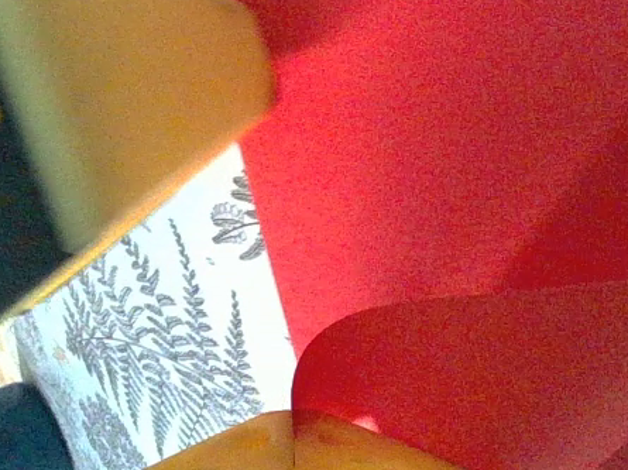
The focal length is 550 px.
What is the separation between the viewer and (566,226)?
0.235 ft

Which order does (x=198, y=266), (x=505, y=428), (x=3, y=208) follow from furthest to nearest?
(x=198, y=266) → (x=505, y=428) → (x=3, y=208)

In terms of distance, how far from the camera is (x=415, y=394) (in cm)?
8.5

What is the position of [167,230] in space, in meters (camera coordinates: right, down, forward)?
(-0.040, -0.001, 0.149)

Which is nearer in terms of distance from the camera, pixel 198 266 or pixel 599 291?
pixel 599 291

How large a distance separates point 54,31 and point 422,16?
4.8 cm

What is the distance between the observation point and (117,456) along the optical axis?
0.817ft

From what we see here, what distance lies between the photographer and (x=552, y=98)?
0.223 ft

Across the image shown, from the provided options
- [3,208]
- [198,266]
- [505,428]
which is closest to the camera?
[3,208]

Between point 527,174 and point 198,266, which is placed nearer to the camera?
point 527,174

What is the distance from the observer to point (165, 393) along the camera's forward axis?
7.24 inches

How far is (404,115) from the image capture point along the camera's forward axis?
8.4cm

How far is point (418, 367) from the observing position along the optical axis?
86 millimetres

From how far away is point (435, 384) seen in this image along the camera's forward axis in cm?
8.4

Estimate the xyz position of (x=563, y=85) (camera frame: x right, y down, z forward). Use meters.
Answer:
(0.030, -0.018, 0.067)

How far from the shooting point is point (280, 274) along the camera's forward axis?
0.12 m

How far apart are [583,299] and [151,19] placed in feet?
0.21

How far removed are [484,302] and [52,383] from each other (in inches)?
11.14

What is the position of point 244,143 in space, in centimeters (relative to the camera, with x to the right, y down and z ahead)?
(-1.4, -1.9, 11.4)

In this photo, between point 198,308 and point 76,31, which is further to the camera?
point 198,308

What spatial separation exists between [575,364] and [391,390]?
27 mm

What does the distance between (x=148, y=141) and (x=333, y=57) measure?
0.04 meters
